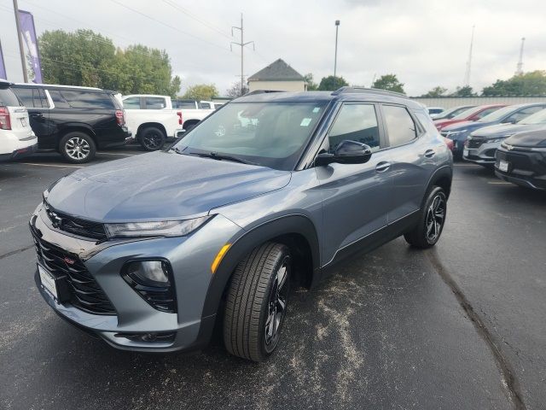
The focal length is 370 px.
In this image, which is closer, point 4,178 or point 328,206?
point 328,206

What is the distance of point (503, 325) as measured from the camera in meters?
2.78

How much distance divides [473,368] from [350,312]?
3.01 ft

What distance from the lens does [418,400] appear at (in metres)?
2.04

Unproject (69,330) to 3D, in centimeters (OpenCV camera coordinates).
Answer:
(-144, 89, 260)

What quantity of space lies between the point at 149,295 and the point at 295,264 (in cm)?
114

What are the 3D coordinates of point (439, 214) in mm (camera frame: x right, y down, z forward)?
(1981, 117, 4348)

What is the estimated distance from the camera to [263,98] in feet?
11.1

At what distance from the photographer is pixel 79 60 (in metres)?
51.8

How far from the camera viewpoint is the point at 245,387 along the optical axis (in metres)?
2.12

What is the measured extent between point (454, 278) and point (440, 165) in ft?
4.15

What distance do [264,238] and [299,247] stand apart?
19.0 inches

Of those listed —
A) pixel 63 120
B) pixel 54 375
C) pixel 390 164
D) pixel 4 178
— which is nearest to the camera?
pixel 54 375

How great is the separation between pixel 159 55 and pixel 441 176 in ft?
243

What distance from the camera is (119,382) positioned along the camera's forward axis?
2125mm

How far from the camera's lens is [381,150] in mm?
3217

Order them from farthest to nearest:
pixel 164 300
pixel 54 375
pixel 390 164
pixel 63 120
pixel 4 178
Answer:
1. pixel 63 120
2. pixel 4 178
3. pixel 390 164
4. pixel 54 375
5. pixel 164 300

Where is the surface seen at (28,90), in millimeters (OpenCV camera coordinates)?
(-5905, -2772, 8844)

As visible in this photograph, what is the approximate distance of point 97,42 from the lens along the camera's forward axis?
54.2 meters

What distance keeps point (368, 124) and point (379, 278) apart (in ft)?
4.78

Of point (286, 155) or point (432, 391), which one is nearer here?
point (432, 391)

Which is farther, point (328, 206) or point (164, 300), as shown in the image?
point (328, 206)

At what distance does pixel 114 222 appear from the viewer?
1.80 meters
